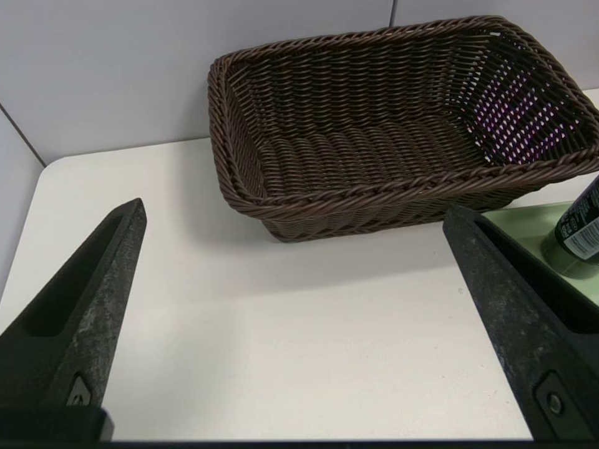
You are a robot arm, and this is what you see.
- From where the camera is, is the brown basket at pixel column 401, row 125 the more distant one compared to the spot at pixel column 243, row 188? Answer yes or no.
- yes
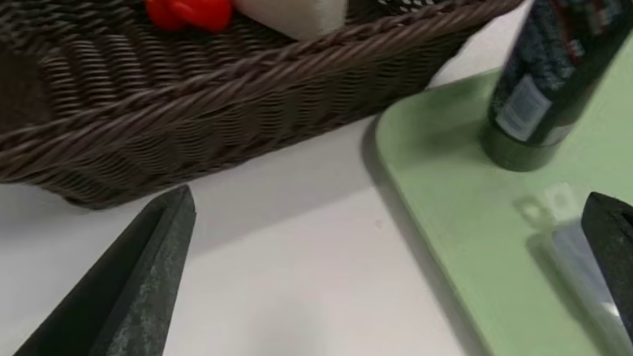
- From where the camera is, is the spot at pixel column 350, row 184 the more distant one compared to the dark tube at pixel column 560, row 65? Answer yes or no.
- yes
